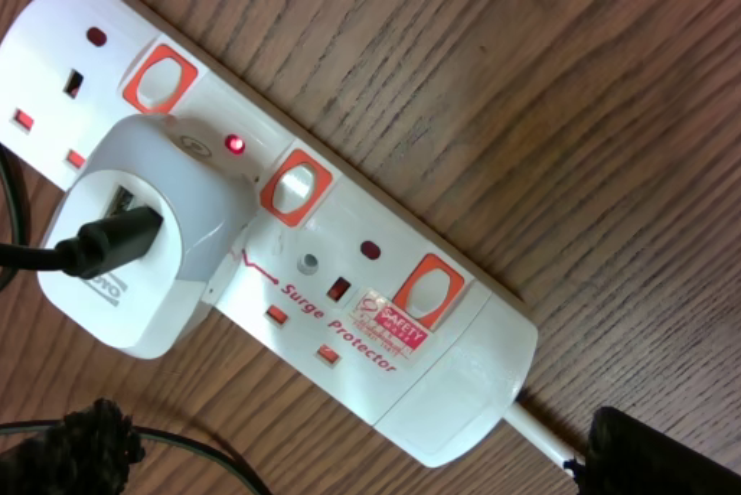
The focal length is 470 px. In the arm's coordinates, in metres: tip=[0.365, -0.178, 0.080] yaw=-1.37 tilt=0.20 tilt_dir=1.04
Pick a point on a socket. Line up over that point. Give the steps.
Socket: at (381, 310)
Spot straight below the gripper: (391, 309)
Gap right in the picture ≈ -0.003 m
Gap up in the picture ≈ -0.001 m
Picture right, in the arm's axes = (cos(yaw), sin(yaw)) = (cos(-1.37), sin(-1.37)) = (0.199, -0.980)
Picture up, in the arm's axes = (-sin(yaw), cos(yaw)) = (0.980, 0.199)
Move = gap right * picture right + gap up * picture up = -0.003 * (0.199, -0.980) + (-0.001) * (0.980, 0.199) = (-0.002, 0.003) m
Target = tip + move = (0.365, -0.178) + (-0.002, 0.003) = (0.363, -0.175) m
Length of the move = sqrt((-0.002)^2 + 0.003^2) = 0.004 m
Already lined up (within 0.02 m)? 0.004 < 0.02, so yes
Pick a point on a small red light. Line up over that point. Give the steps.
Small red light: at (237, 146)
Spot straight below the gripper: (391, 309)
Gap right in the picture ≈ -0.050 m
Gap up in the picture ≈ 0.051 m
Picture right, in the arm's axes = (cos(yaw), sin(yaw)) = (cos(-1.37), sin(-1.37)) = (0.199, -0.980)
Picture up, in the arm's axes = (-sin(yaw), cos(yaw)) = (0.980, 0.199)
Move = gap right * picture right + gap up * picture up = -0.050 * (0.199, -0.980) + 0.051 * (0.980, 0.199) = (0.040, 0.059) m
Target = tip + move = (0.365, -0.178) + (0.040, 0.059) = (0.405, -0.119) m
Length of the move = sqrt(0.040^2 + 0.059^2) = 0.071 m
Already lined up (within 0.02 m)? 0.071 >= 0.02, so no
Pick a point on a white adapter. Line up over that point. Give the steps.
White adapter: at (167, 300)
Spot straight below the gripper: (391, 309)
Gap right in the picture ≈ -0.060 m
Gap up in the picture ≈ 0.011 m
Picture right, in the arm's axes = (cos(yaw), sin(yaw)) = (cos(-1.37), sin(-1.37)) = (0.199, -0.980)
Picture up, in the arm's axes = (-sin(yaw), cos(yaw)) = (0.980, 0.199)
Move = gap right * picture right + gap up * picture up = -0.060 * (0.199, -0.980) + 0.011 * (0.980, 0.199) = (-0.001, 0.061) m
Target = tip + move = (0.365, -0.178) + (-0.001, 0.061) = (0.364, -0.117) m
Length of the move = sqrt((-0.001)^2 + 0.061^2) = 0.061 m
Already lined up (within 0.02 m)? 0.061 >= 0.02, so no
